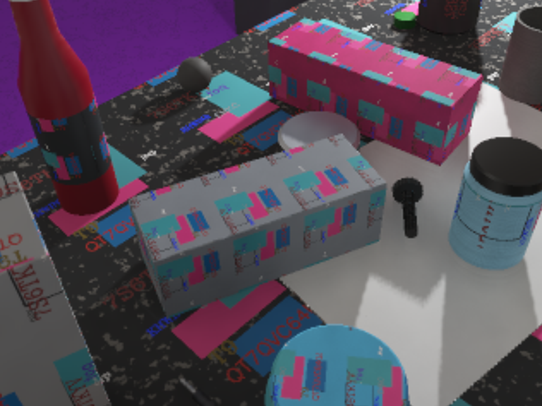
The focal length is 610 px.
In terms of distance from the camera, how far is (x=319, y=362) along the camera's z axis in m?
0.335

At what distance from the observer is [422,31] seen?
0.846 metres

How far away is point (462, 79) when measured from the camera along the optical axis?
61.3 centimetres

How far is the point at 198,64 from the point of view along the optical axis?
28.37 inches

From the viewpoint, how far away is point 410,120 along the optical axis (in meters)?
0.619

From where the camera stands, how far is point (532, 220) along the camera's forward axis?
0.485 m

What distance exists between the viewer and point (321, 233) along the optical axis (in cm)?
51.2

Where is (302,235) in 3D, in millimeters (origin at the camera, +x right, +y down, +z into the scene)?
(26, 27, 503)

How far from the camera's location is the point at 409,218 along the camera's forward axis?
0.549 metres

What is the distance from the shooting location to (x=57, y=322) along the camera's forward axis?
0.298 m
